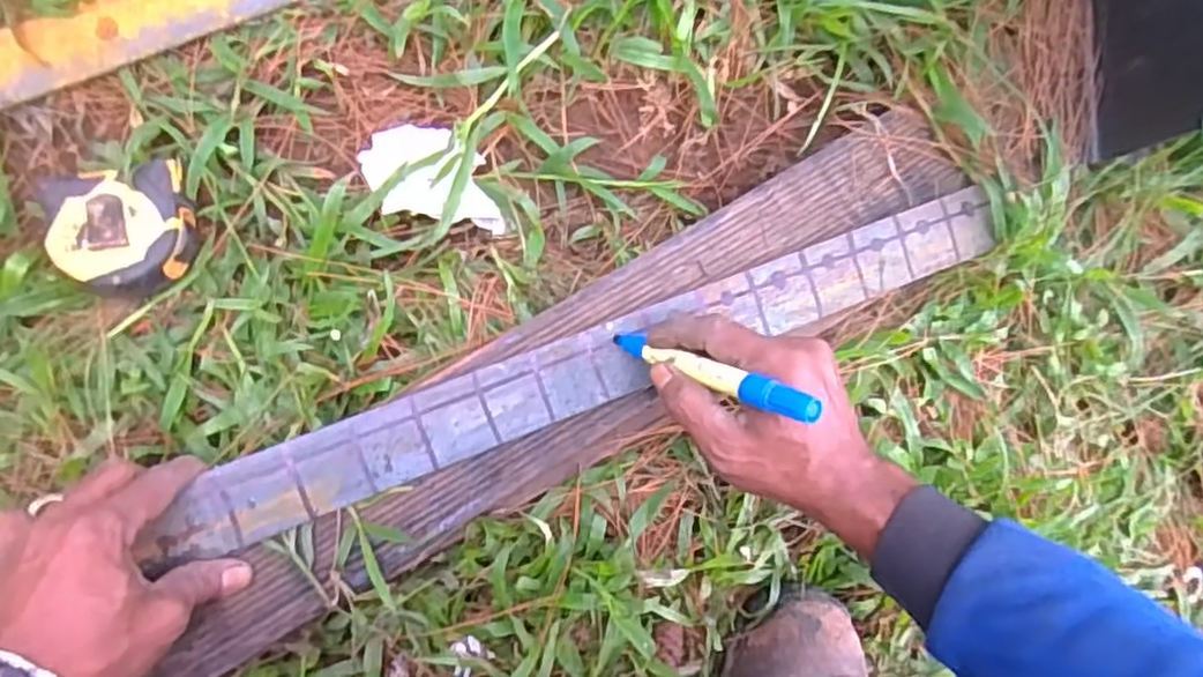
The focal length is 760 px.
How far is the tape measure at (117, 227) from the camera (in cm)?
47.1
